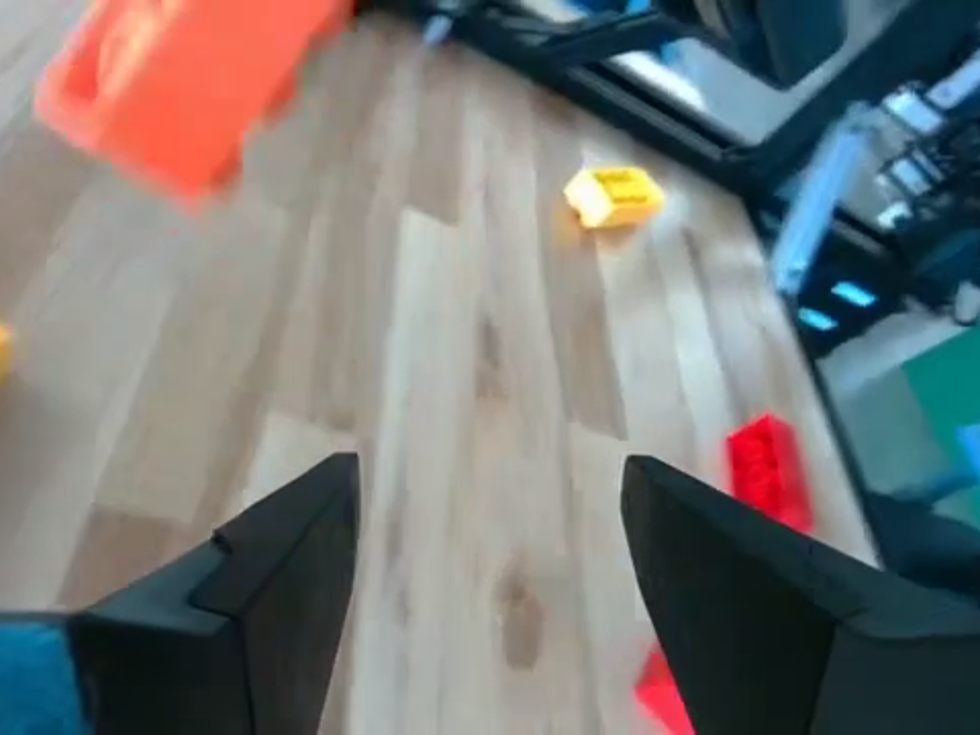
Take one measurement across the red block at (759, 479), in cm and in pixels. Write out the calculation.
Physical size ≈ 3.4 cm
Endpoints: (730, 486), (800, 470)
Size in the image = sqrt((800 - 730)^2 + (486 - 470)^2) = 72 px
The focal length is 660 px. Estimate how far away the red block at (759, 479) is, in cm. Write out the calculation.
Distance = focal length * physical size / size in the image = 660 * 3.4 / 72 = 31.2 cm
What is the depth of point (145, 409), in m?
0.217
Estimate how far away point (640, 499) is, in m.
0.101
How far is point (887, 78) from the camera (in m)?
0.484
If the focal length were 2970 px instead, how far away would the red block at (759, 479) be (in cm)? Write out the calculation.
Distance = focal length * physical size / size in the image = 2970 * 3.4 / 72 = 140.2 cm
